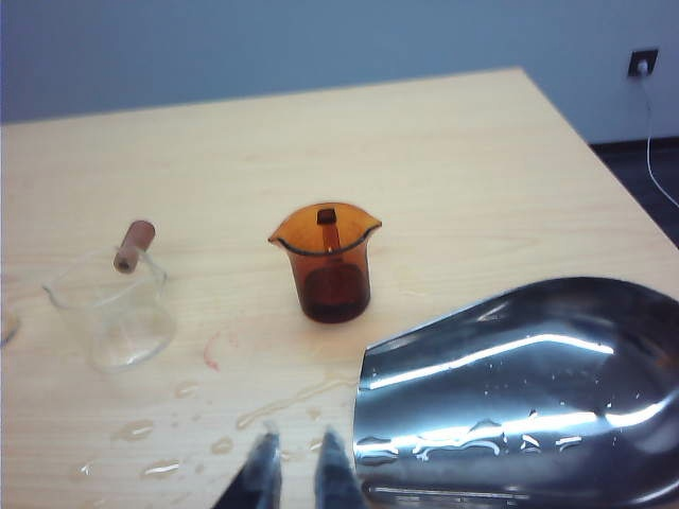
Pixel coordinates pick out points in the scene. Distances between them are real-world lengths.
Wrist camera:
Question: distance between pixel <181, 408> and pixel <566, 463>?
Answer: Close to 204 millimetres.

Question: Say which is more distant from the camera: pixel <551, 313> or pixel <258, 321>.
Answer: Pixel <258, 321> is farther.

Question: Depth estimate for pixel <141, 485>, please.
Answer: The depth is 245 millimetres.

Question: Which object lies further away from the lens, pixel <566, 463> or pixel <181, 408>?
Answer: Probably pixel <181, 408>.

